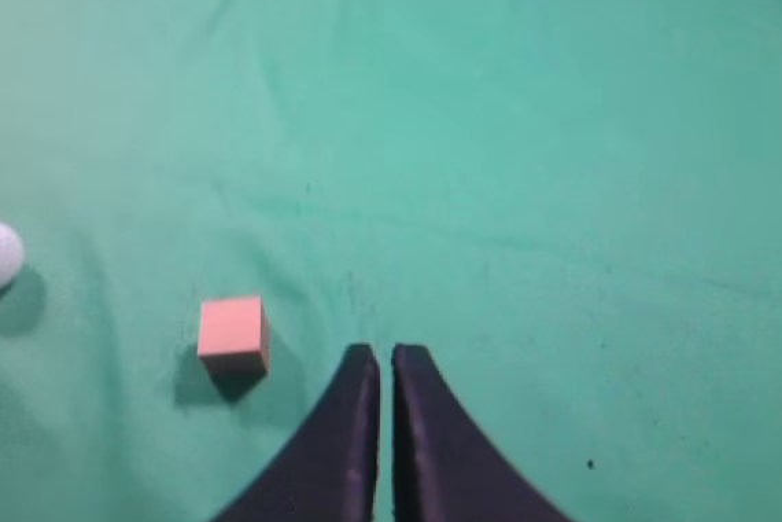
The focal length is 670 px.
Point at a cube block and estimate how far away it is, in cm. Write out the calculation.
Position in the image: (232, 333)
Opposite edges: (233, 298), (233, 371)
Apparent size = 371 − 298 = 73 px
Physical size ≈ 3.5 cm
Distance = focal length × physical size ÷ apparent size = 670 × 3.5 ÷ 73 = 32.1 cm
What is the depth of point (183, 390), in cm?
33.0
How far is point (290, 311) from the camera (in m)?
0.35
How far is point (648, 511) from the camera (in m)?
0.29
